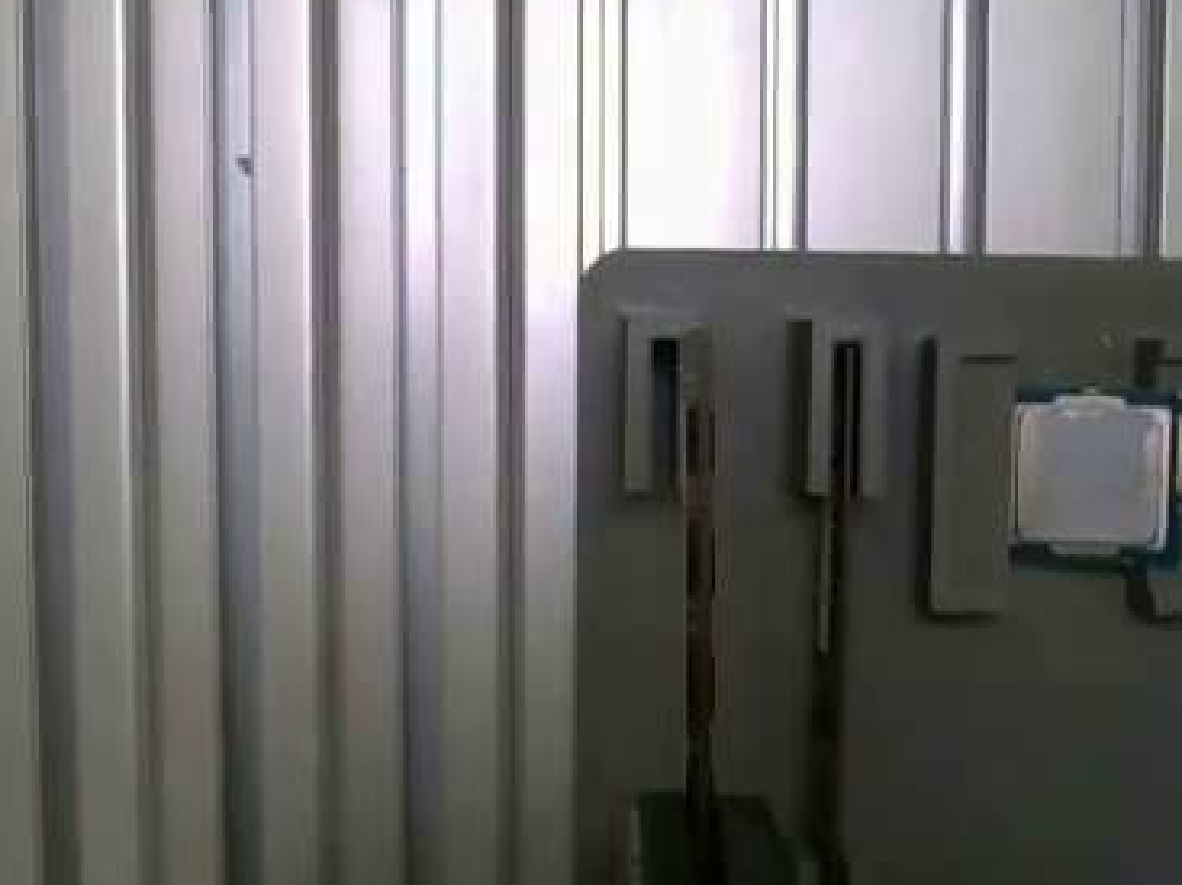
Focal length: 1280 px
Input: Tell me how far into the scene the small square chip sits, measured from the camera.
Output: 264mm
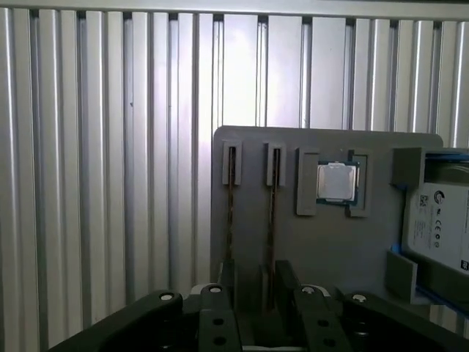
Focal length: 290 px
Input: Tell me how far into the scene the grey holder block located at (x=308, y=155) sits, measured from the camera.
Output: 246mm
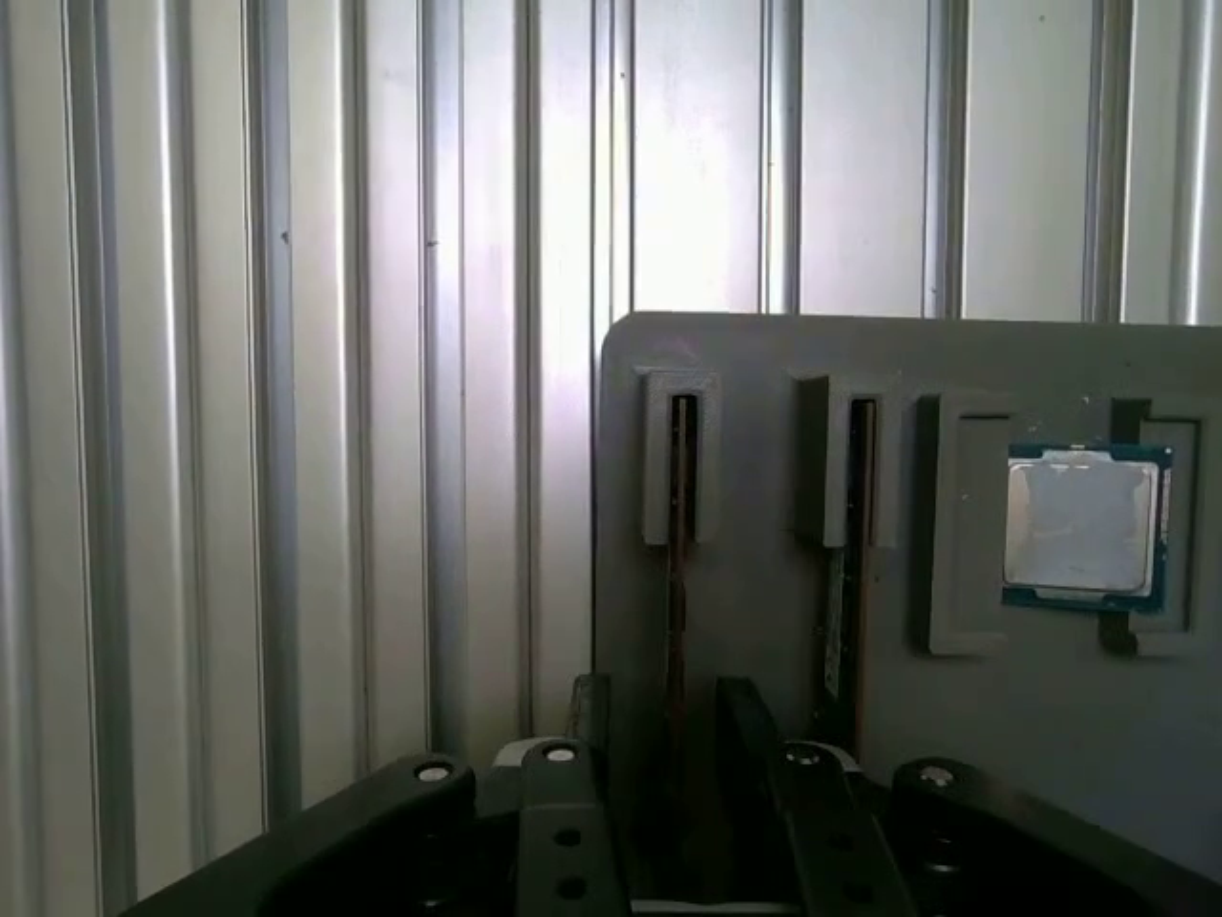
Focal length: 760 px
Input: Tell me how far into the scene the grey holder block located at (x=663, y=383) sits, measured from the camera.
Output: 151mm
